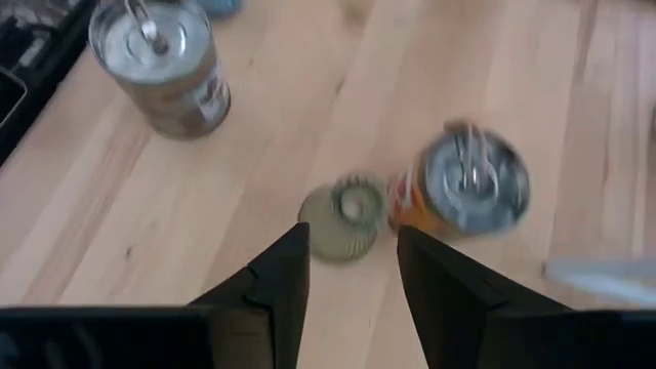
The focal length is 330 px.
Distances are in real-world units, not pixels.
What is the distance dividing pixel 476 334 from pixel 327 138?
0.257 m

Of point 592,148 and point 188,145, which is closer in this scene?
point 188,145

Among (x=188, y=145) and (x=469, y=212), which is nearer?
(x=469, y=212)

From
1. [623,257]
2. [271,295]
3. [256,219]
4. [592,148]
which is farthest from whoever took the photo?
[592,148]

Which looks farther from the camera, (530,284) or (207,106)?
(530,284)

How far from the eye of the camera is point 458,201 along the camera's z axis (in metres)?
0.210

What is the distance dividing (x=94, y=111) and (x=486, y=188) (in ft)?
1.047

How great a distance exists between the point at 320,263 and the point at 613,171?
0.317 meters

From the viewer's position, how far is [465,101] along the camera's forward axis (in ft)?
1.114

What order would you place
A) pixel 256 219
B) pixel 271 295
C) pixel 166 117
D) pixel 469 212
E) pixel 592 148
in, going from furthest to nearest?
pixel 592 148, pixel 256 219, pixel 166 117, pixel 469 212, pixel 271 295

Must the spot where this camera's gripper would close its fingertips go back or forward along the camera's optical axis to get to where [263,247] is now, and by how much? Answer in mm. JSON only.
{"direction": "forward", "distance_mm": 165}

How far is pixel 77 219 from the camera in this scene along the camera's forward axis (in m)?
0.261

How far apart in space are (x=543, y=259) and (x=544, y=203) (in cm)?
5.4

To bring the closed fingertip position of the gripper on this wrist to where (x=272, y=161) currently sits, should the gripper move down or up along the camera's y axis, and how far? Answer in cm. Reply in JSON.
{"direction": "up", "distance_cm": 3.8}

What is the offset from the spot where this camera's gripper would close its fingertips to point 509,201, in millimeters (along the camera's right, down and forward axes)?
(109, -7, 107)

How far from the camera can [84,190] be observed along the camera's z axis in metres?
0.267

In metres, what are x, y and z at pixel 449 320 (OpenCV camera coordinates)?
(0.027, 0.030, 0.072)

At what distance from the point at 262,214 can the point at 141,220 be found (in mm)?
96

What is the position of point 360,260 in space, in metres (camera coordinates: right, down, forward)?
(0.029, 0.065, 0.281)

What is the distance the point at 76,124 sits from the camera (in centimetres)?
28.2

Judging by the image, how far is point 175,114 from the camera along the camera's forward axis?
0.246 m

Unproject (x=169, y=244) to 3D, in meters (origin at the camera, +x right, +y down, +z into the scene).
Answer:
(-0.124, 0.048, 0.265)

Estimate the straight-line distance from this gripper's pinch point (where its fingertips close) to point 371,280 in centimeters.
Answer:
18.2

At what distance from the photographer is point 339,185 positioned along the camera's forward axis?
29.7cm

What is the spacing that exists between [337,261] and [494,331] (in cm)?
22.6

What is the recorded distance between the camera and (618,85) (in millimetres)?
373

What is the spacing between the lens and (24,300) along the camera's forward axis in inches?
9.47
